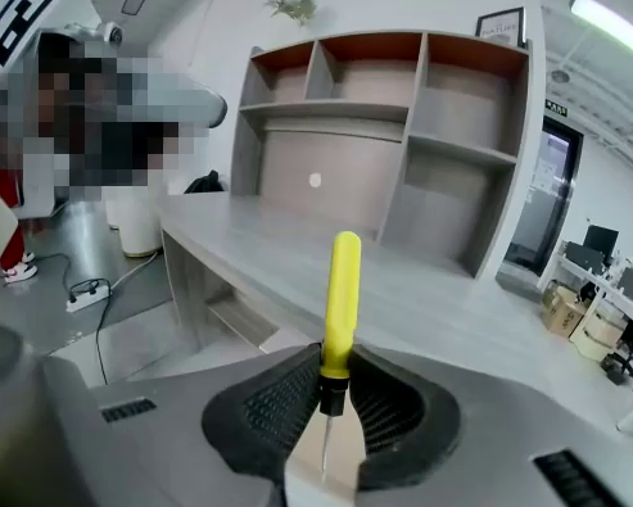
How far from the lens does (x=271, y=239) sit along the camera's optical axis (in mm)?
390

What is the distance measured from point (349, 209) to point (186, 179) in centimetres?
124.8

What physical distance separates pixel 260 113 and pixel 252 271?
705 millimetres

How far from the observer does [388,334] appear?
0.635 feet

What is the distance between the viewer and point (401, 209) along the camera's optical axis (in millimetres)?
547

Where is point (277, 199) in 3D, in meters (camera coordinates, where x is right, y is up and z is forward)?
(-0.166, 0.229, 0.810)

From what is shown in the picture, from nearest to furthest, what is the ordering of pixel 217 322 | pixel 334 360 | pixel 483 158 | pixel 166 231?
pixel 334 360
pixel 483 158
pixel 166 231
pixel 217 322

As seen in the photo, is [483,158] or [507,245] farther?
[507,245]

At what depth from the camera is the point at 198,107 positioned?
92mm

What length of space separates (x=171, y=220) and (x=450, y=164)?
0.735 m

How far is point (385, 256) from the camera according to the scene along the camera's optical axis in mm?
412

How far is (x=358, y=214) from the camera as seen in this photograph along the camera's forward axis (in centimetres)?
63.0

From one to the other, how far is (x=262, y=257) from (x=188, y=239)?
18.2cm

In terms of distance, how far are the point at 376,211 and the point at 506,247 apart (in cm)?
40.6

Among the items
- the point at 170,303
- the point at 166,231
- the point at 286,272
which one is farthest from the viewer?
the point at 170,303

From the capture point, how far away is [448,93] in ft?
1.237

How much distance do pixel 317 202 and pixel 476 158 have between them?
20.46 inches

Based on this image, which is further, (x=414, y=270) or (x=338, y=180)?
(x=338, y=180)

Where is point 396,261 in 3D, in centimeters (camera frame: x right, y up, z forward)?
(17.0, -1.7, 39.6)

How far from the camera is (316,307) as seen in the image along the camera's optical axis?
218mm

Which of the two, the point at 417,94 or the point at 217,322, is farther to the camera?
the point at 217,322

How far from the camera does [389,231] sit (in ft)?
1.704

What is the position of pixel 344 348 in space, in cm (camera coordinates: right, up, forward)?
(1.6, -5.5, 10.6)
